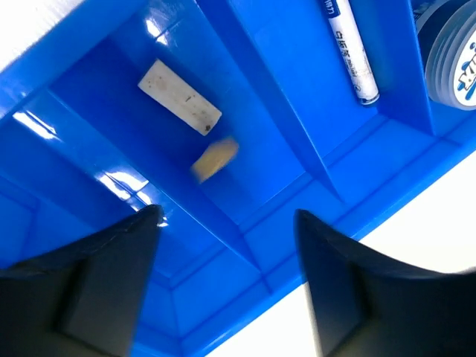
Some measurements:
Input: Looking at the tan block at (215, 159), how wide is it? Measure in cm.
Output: 1.8cm.
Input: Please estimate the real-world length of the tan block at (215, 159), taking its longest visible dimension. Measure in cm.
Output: 3.9cm.
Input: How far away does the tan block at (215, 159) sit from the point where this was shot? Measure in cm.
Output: 20.7cm.
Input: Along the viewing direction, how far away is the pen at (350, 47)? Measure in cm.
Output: 20.4cm.
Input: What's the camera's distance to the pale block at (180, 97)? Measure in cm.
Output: 18.2cm.
